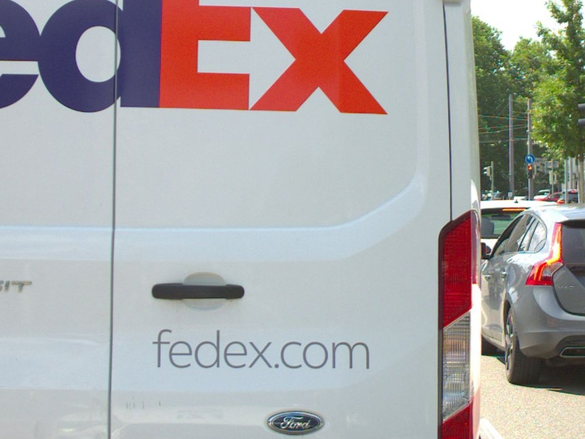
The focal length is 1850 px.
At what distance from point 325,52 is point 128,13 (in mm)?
525

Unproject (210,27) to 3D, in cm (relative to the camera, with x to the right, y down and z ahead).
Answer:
(-22, -50, 484)

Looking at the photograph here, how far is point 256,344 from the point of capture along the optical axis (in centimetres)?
476

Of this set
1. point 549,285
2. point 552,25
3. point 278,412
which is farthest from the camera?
point 552,25

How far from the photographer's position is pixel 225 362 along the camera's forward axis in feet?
15.5

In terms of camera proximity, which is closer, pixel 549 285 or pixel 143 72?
pixel 143 72

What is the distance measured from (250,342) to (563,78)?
38.8 m

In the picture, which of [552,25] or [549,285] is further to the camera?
[552,25]

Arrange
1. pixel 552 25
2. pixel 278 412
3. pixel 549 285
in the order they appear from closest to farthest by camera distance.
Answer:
1. pixel 278 412
2. pixel 549 285
3. pixel 552 25

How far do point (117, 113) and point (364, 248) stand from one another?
727mm

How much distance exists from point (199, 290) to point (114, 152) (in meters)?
0.42

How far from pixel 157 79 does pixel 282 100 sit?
0.33 meters

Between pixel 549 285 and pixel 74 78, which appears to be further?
pixel 549 285

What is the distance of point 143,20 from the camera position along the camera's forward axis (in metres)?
4.81

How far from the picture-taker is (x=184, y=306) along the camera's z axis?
188 inches

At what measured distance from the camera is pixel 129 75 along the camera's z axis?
15.7ft

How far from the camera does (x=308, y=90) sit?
15.9 feet

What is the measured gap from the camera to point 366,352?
4.77 m

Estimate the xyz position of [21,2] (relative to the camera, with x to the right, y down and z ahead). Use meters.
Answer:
(-0.70, -0.56, 4.79)

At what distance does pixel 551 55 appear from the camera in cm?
4156

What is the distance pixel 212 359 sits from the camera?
4761mm

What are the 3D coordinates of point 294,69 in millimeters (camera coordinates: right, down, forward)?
(7, -390, 4832)

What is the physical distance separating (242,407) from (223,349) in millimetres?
157
